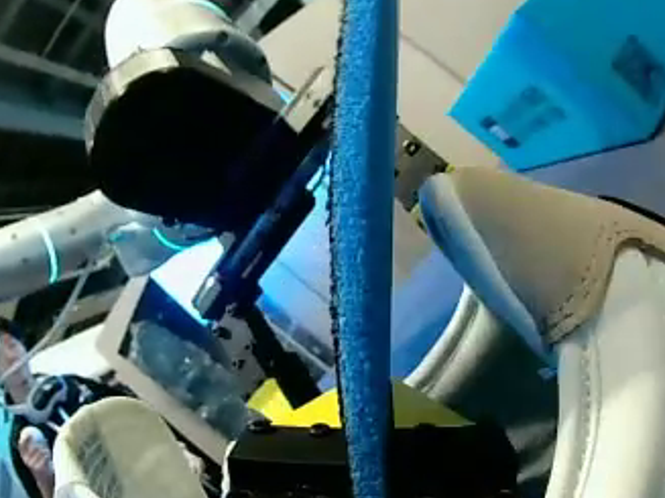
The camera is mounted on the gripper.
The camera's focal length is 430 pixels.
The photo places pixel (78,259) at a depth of 57.5cm.
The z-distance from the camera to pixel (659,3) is 23.0cm.
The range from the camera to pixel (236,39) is 22.7cm.
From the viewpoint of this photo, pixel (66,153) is 457.4cm away.
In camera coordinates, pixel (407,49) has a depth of 201.7cm.
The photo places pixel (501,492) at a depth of 6.6cm.
